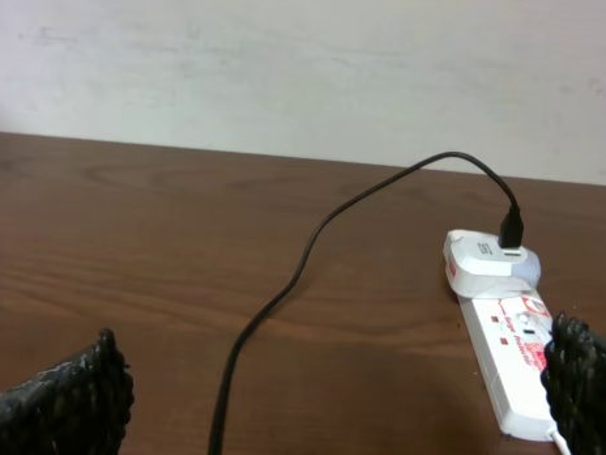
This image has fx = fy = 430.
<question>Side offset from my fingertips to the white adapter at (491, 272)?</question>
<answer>Right 13 centimetres</answer>
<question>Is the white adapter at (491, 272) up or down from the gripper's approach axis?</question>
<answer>Down</answer>
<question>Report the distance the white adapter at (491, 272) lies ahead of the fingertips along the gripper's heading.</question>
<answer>Approx. 21 centimetres</answer>
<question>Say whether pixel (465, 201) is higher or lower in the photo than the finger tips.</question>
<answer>Higher</answer>
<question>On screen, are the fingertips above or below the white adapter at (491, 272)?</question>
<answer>Below</answer>
